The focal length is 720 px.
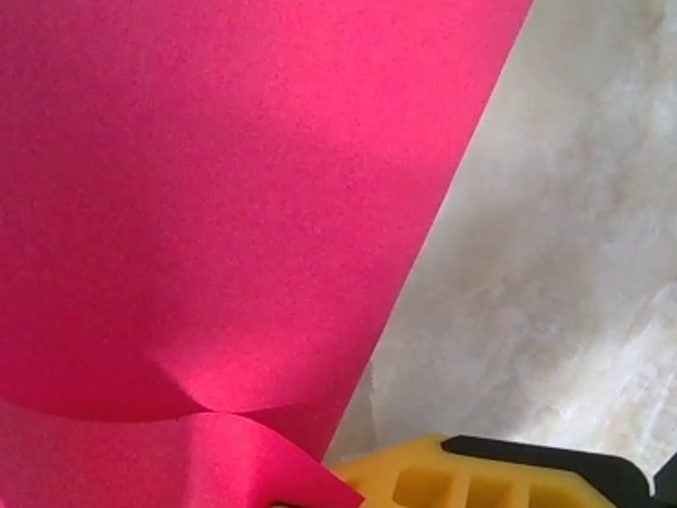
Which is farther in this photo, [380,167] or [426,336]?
[426,336]

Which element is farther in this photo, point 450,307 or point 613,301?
point 613,301

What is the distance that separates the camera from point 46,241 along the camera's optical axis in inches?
3.45

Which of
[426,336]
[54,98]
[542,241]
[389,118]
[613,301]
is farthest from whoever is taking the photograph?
[613,301]

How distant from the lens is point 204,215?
0.343 feet

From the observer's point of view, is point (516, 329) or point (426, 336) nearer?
point (426, 336)

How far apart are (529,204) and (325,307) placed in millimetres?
70

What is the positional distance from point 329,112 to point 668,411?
29.0 centimetres

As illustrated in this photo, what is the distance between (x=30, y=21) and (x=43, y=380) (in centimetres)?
4.4

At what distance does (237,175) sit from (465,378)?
0.316ft

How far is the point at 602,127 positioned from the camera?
19.2 cm

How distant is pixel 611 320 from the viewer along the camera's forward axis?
0.796 ft

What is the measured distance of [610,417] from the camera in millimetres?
276

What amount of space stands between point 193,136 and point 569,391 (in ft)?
0.582

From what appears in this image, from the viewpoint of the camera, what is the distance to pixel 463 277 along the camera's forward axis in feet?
0.538

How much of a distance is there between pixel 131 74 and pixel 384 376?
0.087m

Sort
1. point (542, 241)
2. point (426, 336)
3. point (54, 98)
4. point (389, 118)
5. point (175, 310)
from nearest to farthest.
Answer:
1. point (54, 98)
2. point (175, 310)
3. point (389, 118)
4. point (426, 336)
5. point (542, 241)

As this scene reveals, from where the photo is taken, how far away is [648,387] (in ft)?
0.994

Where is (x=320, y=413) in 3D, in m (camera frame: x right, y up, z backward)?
(-0.004, -0.031, -0.139)

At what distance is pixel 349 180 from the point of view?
0.125 meters

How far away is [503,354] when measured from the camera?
0.191 m

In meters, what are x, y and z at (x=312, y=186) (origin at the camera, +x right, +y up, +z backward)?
(-0.004, 0.011, -0.119)

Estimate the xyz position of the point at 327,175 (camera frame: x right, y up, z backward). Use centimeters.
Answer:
(-0.2, 1.3, -12.1)
